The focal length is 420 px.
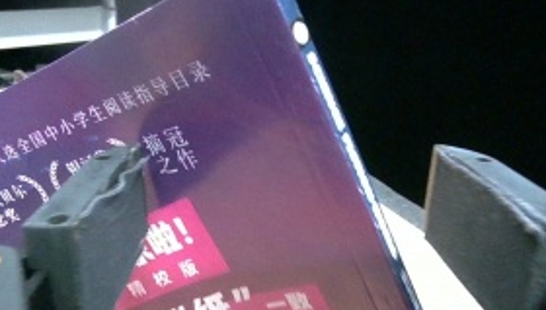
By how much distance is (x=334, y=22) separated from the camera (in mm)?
1484

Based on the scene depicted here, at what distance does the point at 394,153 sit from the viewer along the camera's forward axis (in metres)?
1.427

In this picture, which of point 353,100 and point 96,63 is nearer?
point 96,63

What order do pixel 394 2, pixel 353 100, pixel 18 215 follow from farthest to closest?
pixel 353 100, pixel 394 2, pixel 18 215

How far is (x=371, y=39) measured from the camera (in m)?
1.389

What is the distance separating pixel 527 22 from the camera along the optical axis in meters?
1.044

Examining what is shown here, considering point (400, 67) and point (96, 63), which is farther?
point (400, 67)

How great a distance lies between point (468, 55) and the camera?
1.169 metres

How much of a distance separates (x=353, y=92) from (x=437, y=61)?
322 mm

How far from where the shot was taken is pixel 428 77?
1275mm

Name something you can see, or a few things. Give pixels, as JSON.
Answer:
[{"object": "purple cover", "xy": [221, 156]}]

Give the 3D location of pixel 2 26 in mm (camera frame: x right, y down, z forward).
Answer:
(-1064, -507, 1584)

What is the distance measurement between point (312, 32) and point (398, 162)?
567mm

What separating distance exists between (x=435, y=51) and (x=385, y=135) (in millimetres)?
322

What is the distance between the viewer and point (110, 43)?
0.094 meters

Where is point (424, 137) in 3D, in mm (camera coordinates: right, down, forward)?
(461, -54, 1331)

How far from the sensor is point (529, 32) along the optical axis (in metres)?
1.044

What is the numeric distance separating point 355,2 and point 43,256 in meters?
1.464
